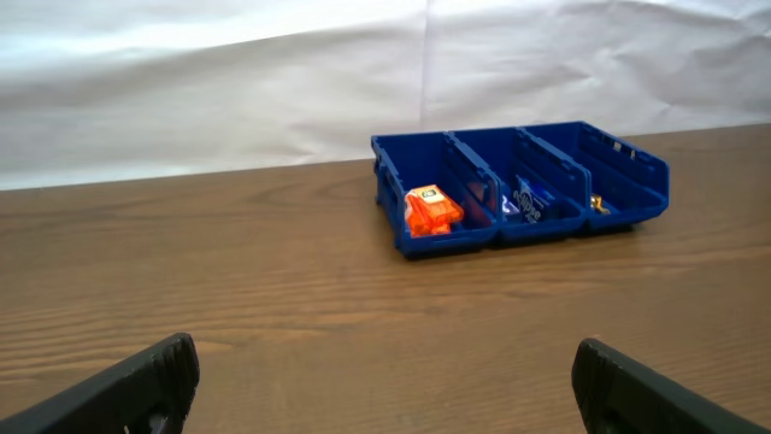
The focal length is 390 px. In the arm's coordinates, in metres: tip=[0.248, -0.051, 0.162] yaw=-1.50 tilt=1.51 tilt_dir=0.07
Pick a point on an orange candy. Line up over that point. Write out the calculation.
Orange candy: pixel (431, 211)
Spot straight below the gripper: below the picture
Error right in the picture ≈ 0.038 m
Error up in the picture ≈ 0.294 m
Picture right, in the arm's axes = (cos(yaw), sin(yaw)) = (cos(-1.50), sin(-1.50)) = (0.071, -0.997)
Picture up, in the arm's axes = (-sin(yaw), cos(yaw)) = (0.997, 0.071)
Move = error right × picture right + error up × picture up = 0.038 × (0.071, -0.997) + 0.294 × (0.997, 0.071) = (0.296, -0.017) m
Target = tip + move = (0.248, -0.051) + (0.296, -0.017) = (0.544, -0.068) m
Length of the move = √(0.296² + (-0.017)²) = 0.296 m
Lined up to begin with (within 0.02 m)? 0.296 ≥ 0.02, so no
